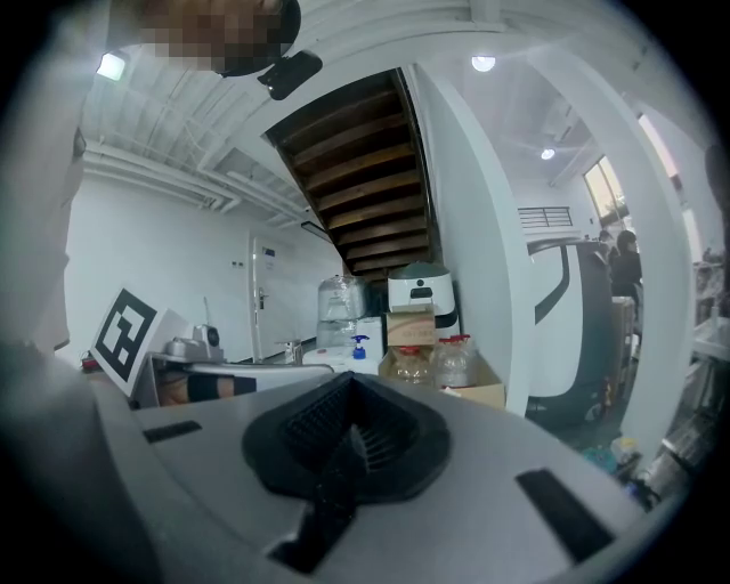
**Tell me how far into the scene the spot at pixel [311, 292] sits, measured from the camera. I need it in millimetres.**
Somewhere near 3638 millimetres.

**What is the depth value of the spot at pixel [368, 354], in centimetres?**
Depth: 108.7 centimetres.

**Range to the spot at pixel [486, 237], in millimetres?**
Somewhere near 632 millimetres.

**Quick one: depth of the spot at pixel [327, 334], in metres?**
Estimated at 1.601 metres.

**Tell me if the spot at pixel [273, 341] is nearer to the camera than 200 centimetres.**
No.

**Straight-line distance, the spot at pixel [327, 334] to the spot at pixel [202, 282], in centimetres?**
They're about 172.8 centimetres apart.

